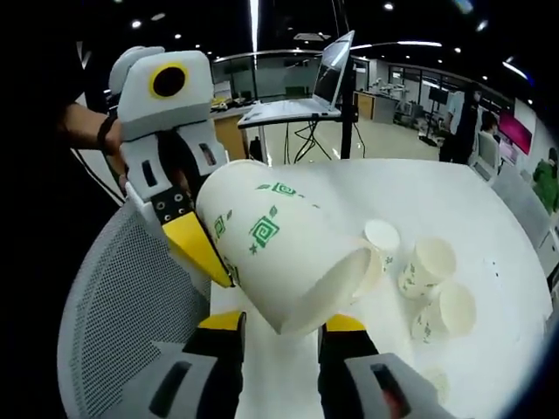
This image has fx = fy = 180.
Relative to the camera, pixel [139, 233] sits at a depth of 203 mm.
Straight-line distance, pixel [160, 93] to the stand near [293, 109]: 470 mm.
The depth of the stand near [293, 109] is 463 mm.
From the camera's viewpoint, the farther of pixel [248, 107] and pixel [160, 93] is pixel [248, 107].
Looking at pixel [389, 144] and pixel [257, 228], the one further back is pixel [389, 144].
